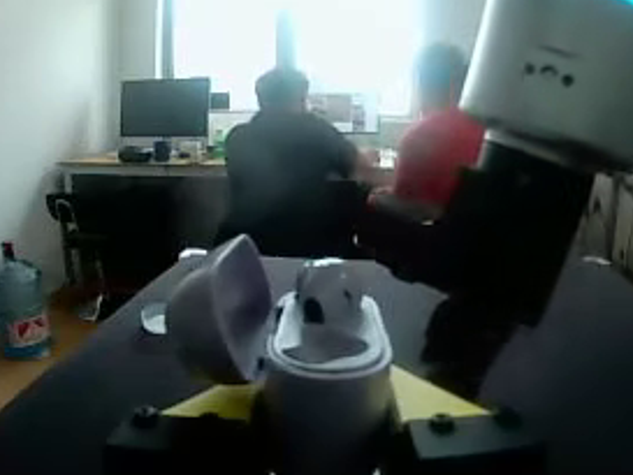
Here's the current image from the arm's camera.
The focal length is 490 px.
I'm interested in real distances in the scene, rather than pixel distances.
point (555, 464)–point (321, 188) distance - 4.6 ft.
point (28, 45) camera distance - 6.5 ft.
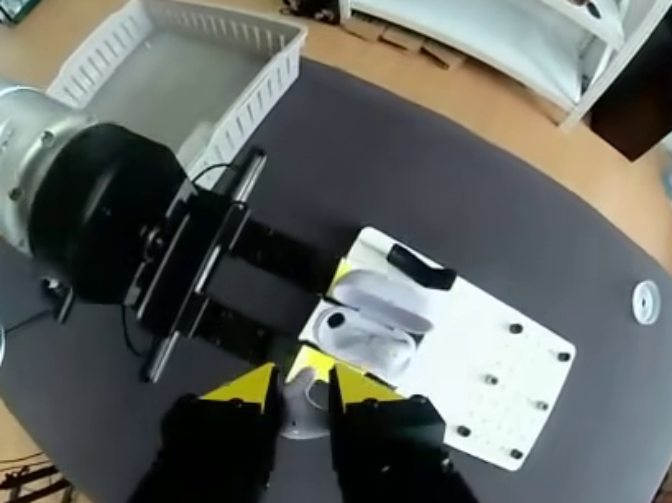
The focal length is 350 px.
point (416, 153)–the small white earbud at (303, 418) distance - 1.2 ft.
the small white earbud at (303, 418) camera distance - 0.3 ft.
